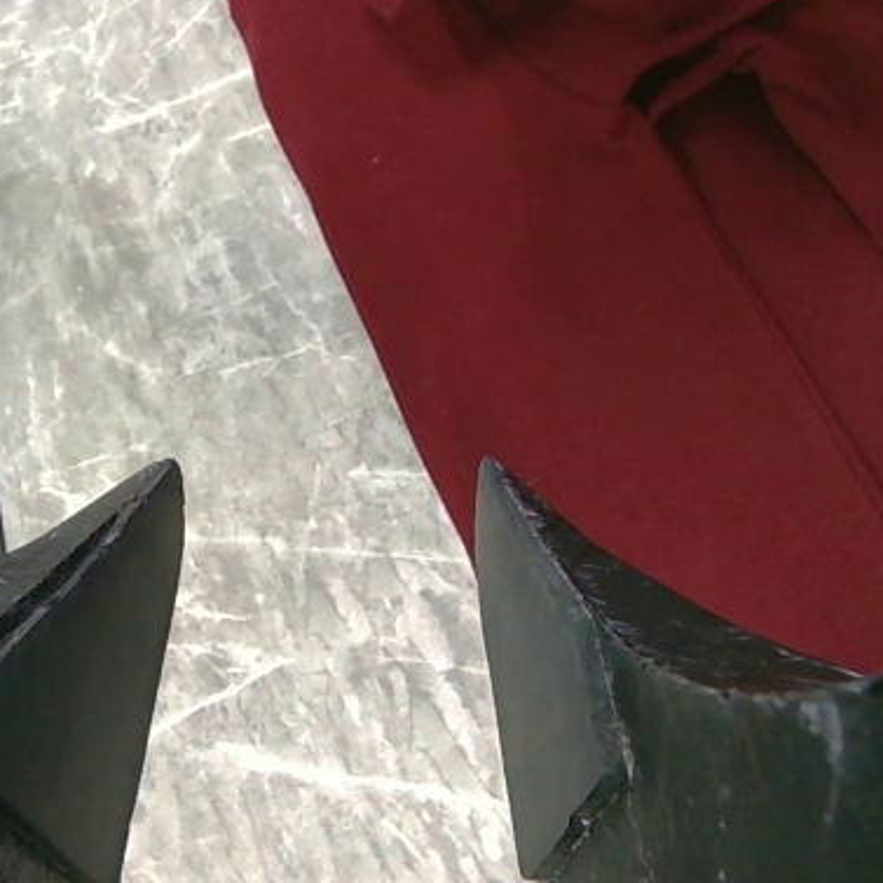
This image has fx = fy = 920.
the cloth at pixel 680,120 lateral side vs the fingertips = right
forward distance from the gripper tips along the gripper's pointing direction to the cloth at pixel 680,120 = 166 millimeters
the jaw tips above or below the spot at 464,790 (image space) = above
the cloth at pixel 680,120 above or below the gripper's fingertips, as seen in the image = above
